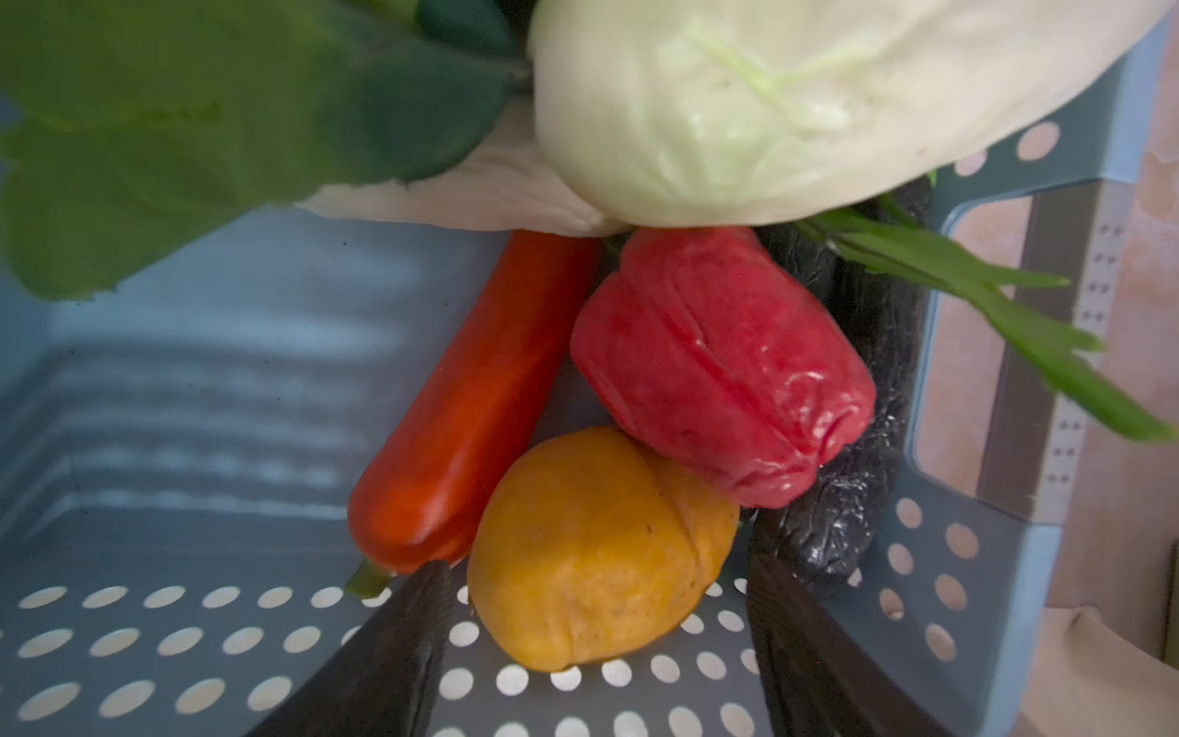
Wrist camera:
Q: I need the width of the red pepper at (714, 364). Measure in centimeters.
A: 6.5 centimeters
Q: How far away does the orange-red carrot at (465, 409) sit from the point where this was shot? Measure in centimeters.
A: 12.1 centimeters
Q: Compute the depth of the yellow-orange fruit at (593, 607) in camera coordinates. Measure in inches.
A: 3.7 inches
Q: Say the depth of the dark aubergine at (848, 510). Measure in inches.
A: 5.0 inches
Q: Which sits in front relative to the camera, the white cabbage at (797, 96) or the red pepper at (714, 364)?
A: The white cabbage
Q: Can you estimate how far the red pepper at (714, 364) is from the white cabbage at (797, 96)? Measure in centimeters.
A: 5.1 centimeters
